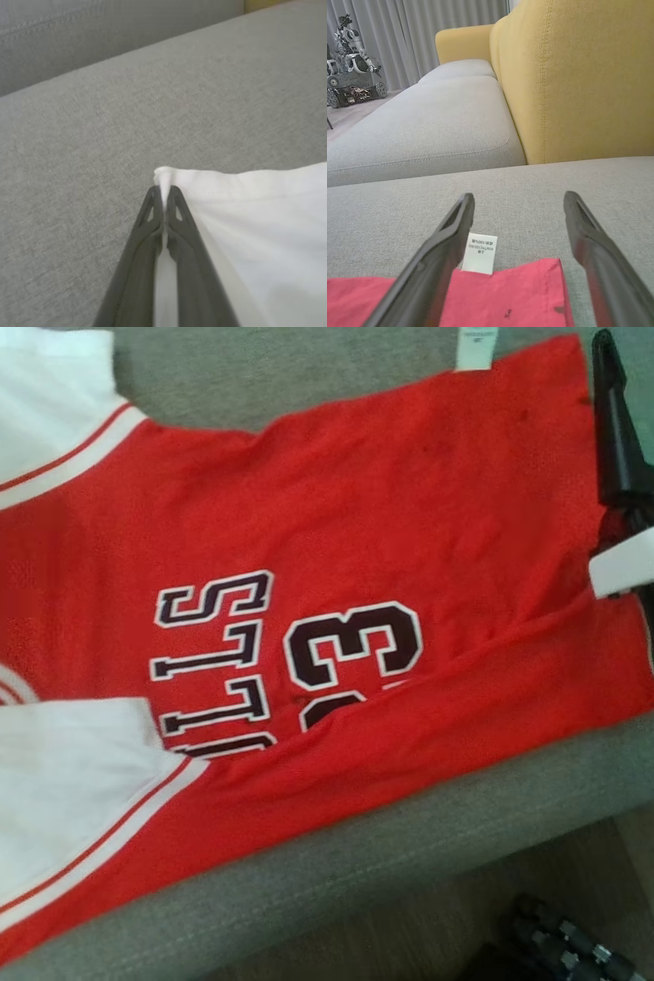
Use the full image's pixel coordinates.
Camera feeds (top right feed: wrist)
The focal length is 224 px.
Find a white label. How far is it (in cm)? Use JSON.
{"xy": [480, 253], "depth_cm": 19.2}
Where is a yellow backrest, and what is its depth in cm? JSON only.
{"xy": [588, 77], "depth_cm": 41.3}
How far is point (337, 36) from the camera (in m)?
2.62
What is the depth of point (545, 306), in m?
0.16
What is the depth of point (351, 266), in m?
0.21
